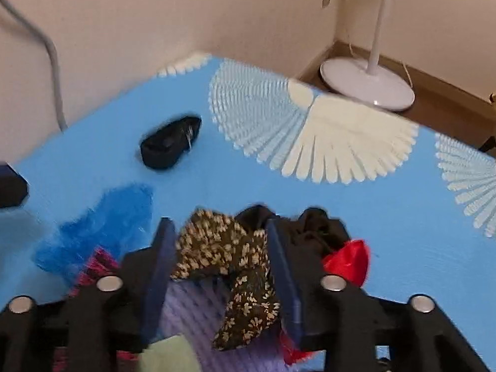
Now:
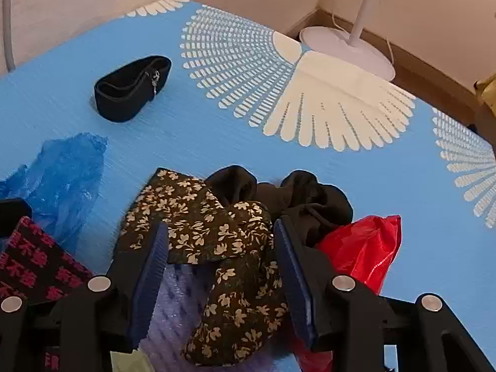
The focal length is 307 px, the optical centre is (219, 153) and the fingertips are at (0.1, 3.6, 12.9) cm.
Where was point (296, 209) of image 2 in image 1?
[303, 234]
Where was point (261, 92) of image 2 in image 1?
[279, 138]
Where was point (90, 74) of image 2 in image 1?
[132, 131]
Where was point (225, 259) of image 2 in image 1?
[244, 269]
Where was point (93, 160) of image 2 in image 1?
[144, 203]
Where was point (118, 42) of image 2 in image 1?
[153, 100]
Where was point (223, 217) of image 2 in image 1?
[245, 239]
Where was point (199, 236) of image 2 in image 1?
[228, 254]
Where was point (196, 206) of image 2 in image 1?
[227, 235]
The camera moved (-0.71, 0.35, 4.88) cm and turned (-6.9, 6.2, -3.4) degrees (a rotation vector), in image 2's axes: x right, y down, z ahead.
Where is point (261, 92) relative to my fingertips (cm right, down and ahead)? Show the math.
Same point in image 1: (279, 138)
Lens distortion: small
Corrected for the turn = (279, 138) rotated by (6.9, -6.2, 3.4) degrees = (247, 104)
Disparity in x = 247 - 261 = -14 px
Pixels from centre = 247 - 219 = 28 px
Depth = (focal length · move right - pixels from centre · move ahead) / disparity = (307 · (-0.71) - 28 · 4.88) / (-14) = (-217.97 - 136.64) / (-14) = -354.61 / (-14) = 25.3 cm
Right of the camera = (x - centre x) · depth / focal length = (261 - 219) · 25.3 / 307 = 3.5 cm
Down from the camera = (y - centre y) · depth / focal length = (92 - 153) · 25.3 / 307 = -5.0 cm
From the fingertips = (right, down, depth) - fingertips = (3.5, -5.0, 25.3) - (0.1, 3.6, 12.9) = (3.4, -8.6, 12.4) cm
If I closed now, would that point be between the fingertips? no
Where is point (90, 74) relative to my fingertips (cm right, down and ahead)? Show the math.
Same point in image 1: (132, 131)
Lens distortion: too large to triangulate
Estimated depth ≈ 23.9 cm
Right of the camera ≈ -11.0 cm
Down from the camera ≈ -6.7 cm
From the fingertips = (right, down, depth) - fingertips = (-11.0, -6.7, 23.9) - (0.1, 3.6, 12.9) = (-11.1, -10.3, 11.0) cm
If I closed now, would that point be between the fingertips? no
